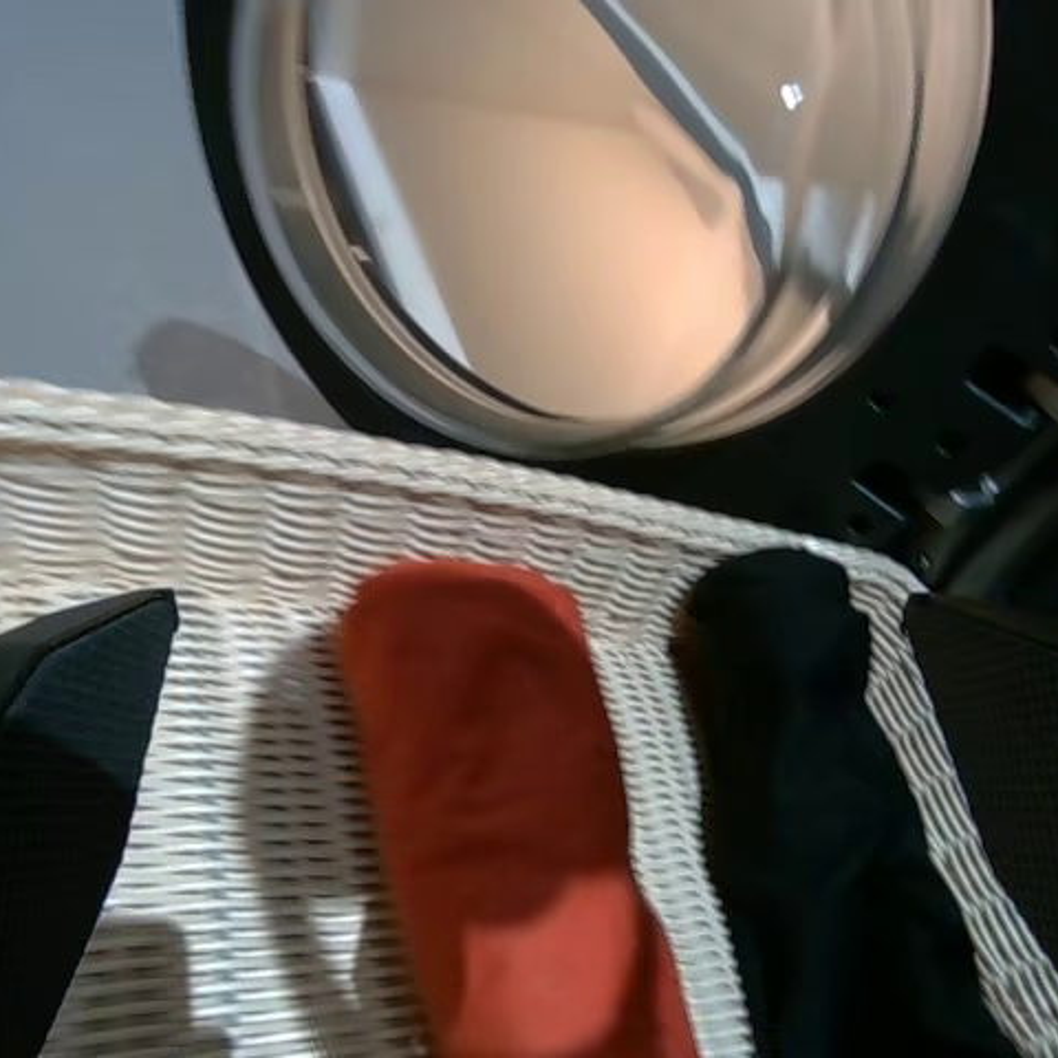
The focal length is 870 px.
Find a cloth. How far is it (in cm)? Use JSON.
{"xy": [534, 942], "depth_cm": 22.0}
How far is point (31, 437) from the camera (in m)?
0.21
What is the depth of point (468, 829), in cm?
23.1
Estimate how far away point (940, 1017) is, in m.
0.27
